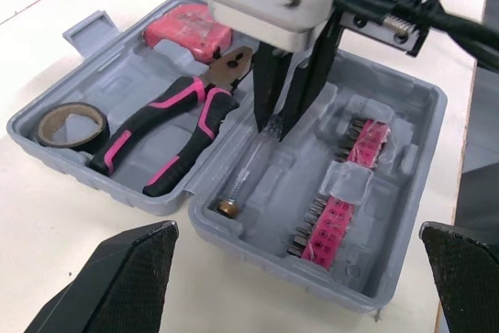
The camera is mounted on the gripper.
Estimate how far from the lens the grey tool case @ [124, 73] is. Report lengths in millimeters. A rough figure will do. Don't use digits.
two hundred sixty-nine millimetres
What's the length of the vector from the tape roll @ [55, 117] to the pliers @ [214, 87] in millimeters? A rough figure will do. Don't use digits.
one hundred seven millimetres
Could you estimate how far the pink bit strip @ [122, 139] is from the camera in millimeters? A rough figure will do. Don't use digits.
two hundred twenty-one millimetres
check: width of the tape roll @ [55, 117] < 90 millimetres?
yes
